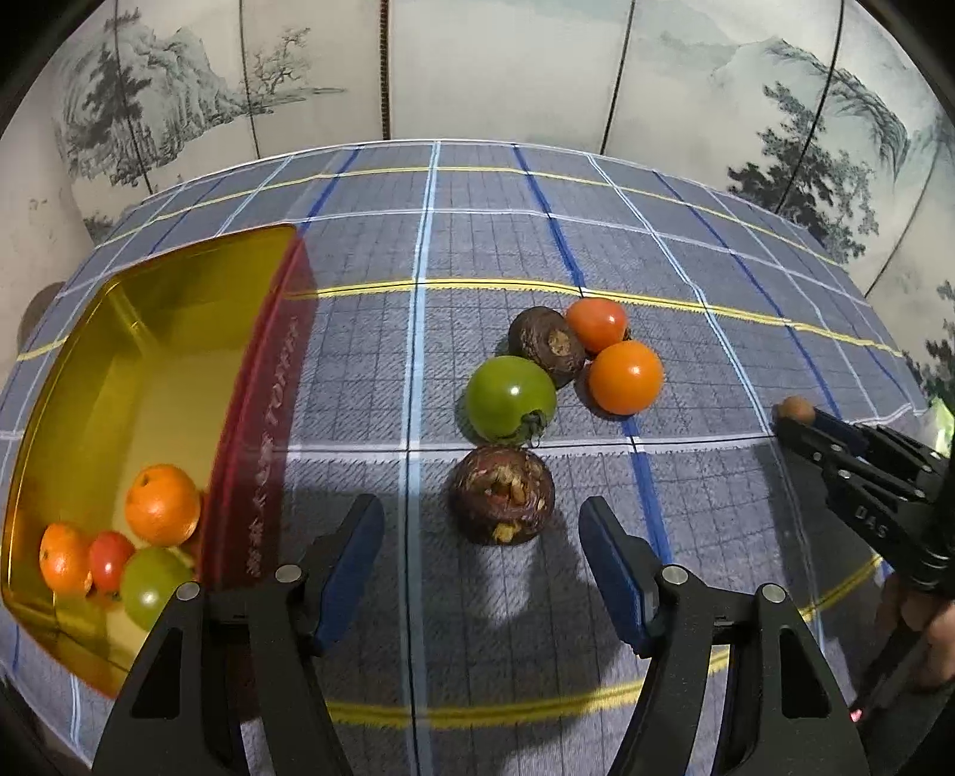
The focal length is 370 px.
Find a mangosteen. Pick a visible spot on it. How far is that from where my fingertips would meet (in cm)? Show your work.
Where the fingertips would meet: pixel (477, 499), depth ≈ 13.1 cm
Mangosteen: pixel (501, 496), depth ≈ 12.1 cm
Ahead = object depth - fingertip depth = 12.1 - 13.1 = -1.0 cm
Right of the fingertips ≈ 0.8 cm
Down from the fingertips ≈ -0.4 cm
Distance = √(ahead² + right² + down²) = √((-1.0)² + 0.8² + (-0.4)²) = 1.3 cm
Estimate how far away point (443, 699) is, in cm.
9.9
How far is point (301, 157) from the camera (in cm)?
37.3
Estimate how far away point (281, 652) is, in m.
0.048
